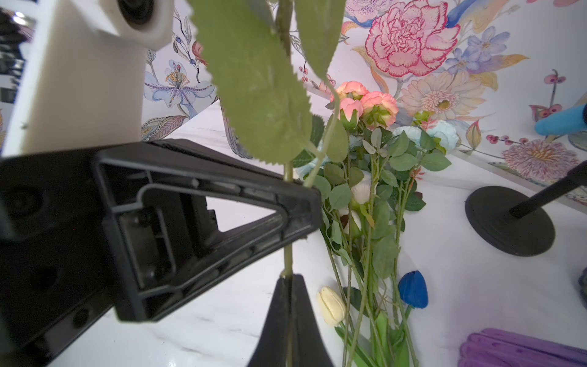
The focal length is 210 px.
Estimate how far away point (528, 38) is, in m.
0.292
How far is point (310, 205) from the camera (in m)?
0.080
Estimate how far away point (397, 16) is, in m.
0.377
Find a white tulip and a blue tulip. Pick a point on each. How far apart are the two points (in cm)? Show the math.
White tulip: pixel (330, 305), depth ≈ 27.3 cm
Blue tulip: pixel (413, 289), depth ≈ 27.3 cm
Difference in the image plane ≈ 11.3 cm
Depth difference = 27.3 - 27.3 = 0.0 cm
Straight-line distance = sqrt(difference in the image plane^2 + depth difference^2) = sqrt(11.3^2 + 0.0^2) = 11.3 cm
